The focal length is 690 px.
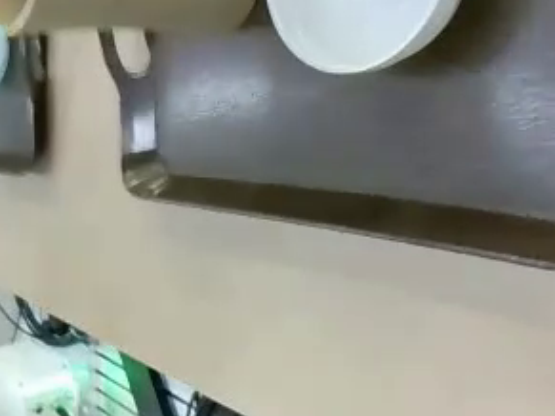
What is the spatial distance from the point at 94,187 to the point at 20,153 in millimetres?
165

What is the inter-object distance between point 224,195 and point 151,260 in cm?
13.8

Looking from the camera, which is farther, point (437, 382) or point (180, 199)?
point (180, 199)

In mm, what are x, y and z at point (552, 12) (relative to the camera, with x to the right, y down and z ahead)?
(134, -96, 311)

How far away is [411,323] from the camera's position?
39.2 centimetres

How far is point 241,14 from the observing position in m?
0.456

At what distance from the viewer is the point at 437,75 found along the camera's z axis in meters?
0.362

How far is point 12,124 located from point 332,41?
52.0 cm

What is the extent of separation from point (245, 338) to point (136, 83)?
0.724ft

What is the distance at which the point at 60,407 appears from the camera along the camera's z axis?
98.0 cm

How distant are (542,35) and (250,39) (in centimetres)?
20.9

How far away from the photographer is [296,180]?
446 millimetres

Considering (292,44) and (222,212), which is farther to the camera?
(222,212)

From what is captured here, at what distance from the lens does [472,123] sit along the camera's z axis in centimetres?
35.0

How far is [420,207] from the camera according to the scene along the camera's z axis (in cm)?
37.6

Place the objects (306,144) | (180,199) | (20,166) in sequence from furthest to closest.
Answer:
(20,166) > (180,199) > (306,144)

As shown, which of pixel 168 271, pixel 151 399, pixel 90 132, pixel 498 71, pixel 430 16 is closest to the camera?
pixel 430 16

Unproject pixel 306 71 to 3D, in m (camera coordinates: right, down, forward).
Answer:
(0.019, -0.086, 0.431)

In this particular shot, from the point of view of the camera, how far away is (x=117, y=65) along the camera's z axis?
0.546m

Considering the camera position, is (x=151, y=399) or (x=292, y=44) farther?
(x=151, y=399)

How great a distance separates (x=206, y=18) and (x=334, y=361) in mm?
236

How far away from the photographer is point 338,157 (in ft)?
1.373

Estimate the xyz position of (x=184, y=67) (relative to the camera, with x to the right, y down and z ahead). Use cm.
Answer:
(-6.9, -10.8, 51.9)
